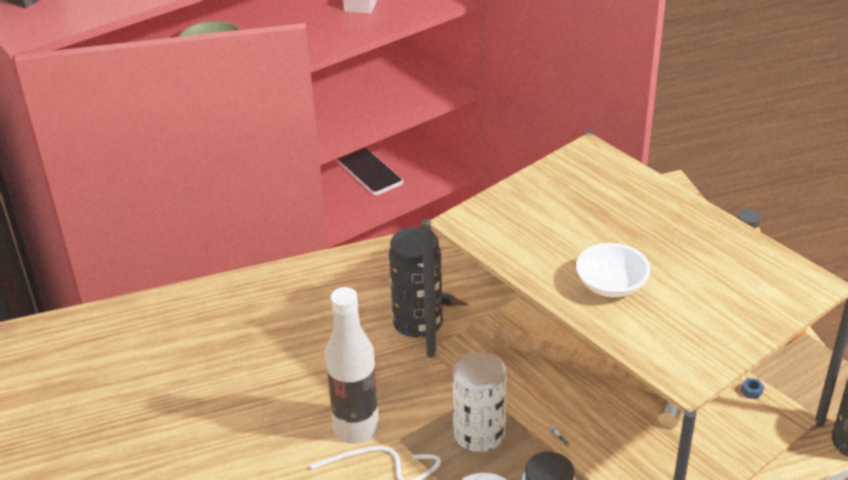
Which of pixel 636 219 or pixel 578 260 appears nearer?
pixel 578 260

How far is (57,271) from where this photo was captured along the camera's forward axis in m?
2.192

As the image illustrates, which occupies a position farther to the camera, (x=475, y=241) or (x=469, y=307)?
(x=469, y=307)

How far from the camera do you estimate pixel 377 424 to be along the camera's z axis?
1.595 m

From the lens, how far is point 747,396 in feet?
5.294

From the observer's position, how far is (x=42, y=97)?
185.5 centimetres

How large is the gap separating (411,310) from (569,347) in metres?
0.222

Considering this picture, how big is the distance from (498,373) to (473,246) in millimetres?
159

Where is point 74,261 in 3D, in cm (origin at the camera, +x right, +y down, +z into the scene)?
(-58.7, 3.6, 206.0)

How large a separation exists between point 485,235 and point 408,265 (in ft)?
0.507

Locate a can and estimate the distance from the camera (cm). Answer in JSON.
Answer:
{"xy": [479, 401], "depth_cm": 150.3}

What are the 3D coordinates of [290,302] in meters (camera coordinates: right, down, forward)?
(-0.196, 0.092, 1.797)

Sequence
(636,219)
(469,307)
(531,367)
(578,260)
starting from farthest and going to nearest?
(469,307), (531,367), (636,219), (578,260)

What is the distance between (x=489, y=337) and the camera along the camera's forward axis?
1.718m

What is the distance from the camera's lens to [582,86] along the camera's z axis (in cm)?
218.0

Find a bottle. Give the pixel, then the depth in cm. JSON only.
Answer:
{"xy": [351, 373], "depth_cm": 150.3}

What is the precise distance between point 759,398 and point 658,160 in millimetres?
1748

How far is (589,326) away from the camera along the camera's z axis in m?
1.402

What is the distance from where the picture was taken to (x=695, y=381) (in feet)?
4.368
